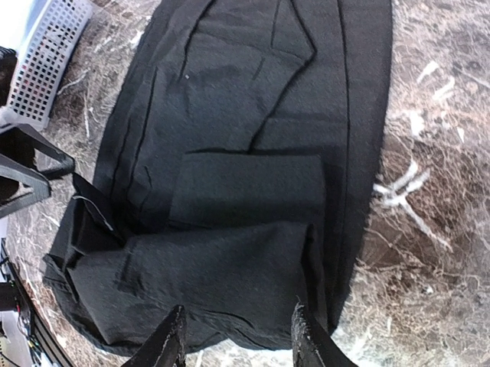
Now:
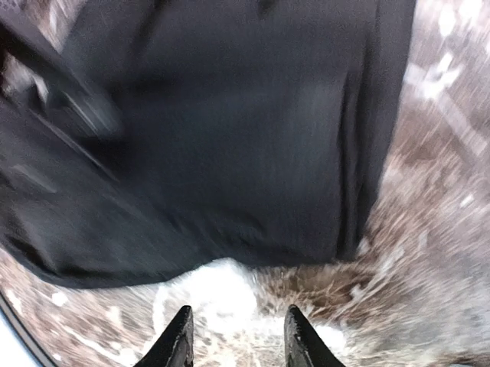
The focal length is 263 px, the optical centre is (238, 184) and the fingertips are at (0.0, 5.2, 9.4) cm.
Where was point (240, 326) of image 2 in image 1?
out of view
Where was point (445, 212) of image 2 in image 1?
[406, 303]
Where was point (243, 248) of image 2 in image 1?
[240, 335]
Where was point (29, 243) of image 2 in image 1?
[91, 320]
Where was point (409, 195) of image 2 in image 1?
[375, 294]
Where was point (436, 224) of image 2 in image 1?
[398, 313]
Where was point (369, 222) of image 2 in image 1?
[342, 315]
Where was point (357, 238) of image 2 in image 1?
[331, 327]
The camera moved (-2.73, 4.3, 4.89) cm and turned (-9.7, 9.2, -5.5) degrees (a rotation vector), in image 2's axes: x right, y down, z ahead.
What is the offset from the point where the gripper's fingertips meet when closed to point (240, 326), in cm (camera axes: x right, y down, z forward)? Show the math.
Match in image 1: out of view, so can't triangulate
Depth by eye ≈ 12.8 cm
Right of the camera ≈ 0.1 cm
Down from the camera ≈ 7.7 cm
From the fingertips = (right, down, depth) - fingertips = (0.1, 7.7, 12.8) - (0.0, 5.2, 9.4) = (0.1, 2.5, 3.4) cm
Between the fingers? no
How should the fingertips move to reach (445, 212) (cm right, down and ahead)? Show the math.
Match in image 1: (406, 303)
Lens distortion: too large to triangulate
Depth by eye ≈ 9.9 cm
Right of the camera ≈ 10.0 cm
Down from the camera ≈ 1.4 cm
From the fingertips = (right, down, depth) - fingertips = (10.0, 1.4, 9.9) - (0.0, 5.2, 9.4) = (10.0, -3.8, 0.5) cm
Between the fingers? no
